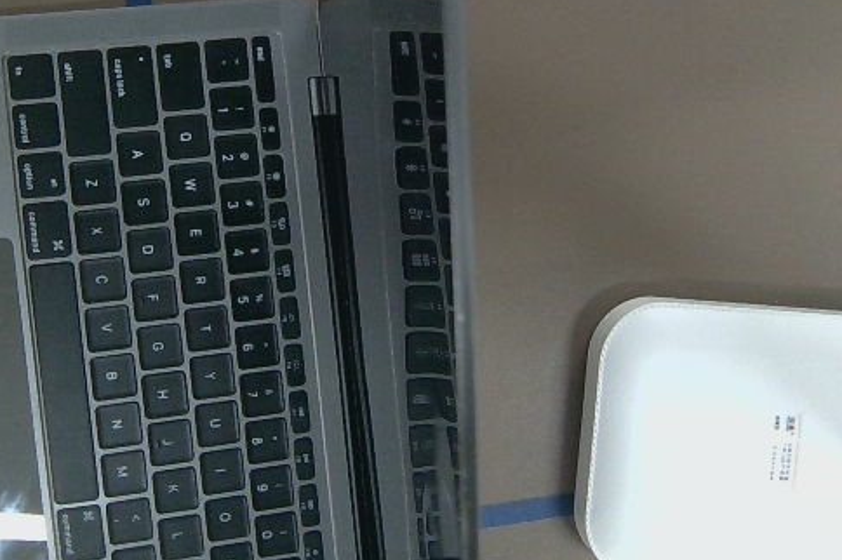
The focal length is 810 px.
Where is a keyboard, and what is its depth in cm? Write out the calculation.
Location: (152, 160)
Endpoints: (34, 336), (299, 309)
Apparent span = √((299 - 34)² + (336 - 309)²) = 266 px
Real span ≈ 10.3 cm
Depth = focal length × real span / apparent span = 810 × 10.3 / 266 = 31.4 cm
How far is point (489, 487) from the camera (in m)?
0.345
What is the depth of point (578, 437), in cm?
35.0
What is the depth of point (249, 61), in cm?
32.7
